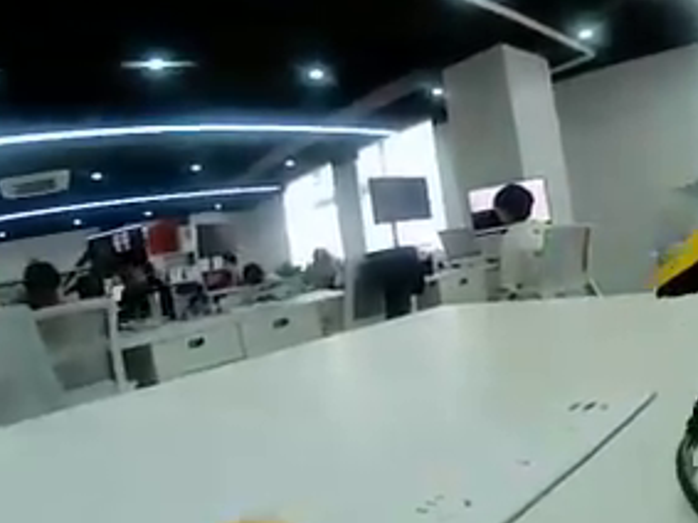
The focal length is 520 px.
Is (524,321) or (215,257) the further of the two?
(215,257)

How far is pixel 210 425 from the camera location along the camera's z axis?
44.2cm

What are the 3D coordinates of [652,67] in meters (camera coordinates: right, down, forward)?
(2.951, -2.062, 4.413)

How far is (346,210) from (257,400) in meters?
5.928

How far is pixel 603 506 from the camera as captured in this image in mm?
179

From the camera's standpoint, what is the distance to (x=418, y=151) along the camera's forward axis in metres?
6.284

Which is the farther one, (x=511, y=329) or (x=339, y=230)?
(x=339, y=230)

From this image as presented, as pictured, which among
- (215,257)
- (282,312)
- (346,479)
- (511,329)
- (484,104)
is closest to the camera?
(346,479)

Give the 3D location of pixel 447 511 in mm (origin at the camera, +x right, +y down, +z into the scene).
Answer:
(38, 110, 210)

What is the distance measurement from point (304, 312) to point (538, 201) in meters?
2.182

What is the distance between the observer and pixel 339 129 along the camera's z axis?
18.844 feet

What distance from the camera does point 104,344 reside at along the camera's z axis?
1820mm

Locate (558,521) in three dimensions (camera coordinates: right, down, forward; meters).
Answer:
(0.079, 0.106, 0.179)

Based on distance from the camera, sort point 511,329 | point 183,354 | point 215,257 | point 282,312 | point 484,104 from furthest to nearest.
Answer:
point 215,257 → point 484,104 → point 282,312 → point 183,354 → point 511,329

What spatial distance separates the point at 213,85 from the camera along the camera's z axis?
4655 millimetres

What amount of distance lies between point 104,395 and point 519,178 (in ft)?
11.161

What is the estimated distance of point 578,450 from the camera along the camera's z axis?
0.779 feet

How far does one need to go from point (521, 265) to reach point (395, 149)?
375.9 cm

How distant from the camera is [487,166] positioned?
4244mm

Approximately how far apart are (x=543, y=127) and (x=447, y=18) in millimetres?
1283

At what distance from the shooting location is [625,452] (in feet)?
0.722

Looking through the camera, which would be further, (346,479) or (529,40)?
(529,40)

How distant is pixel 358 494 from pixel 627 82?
5617 mm
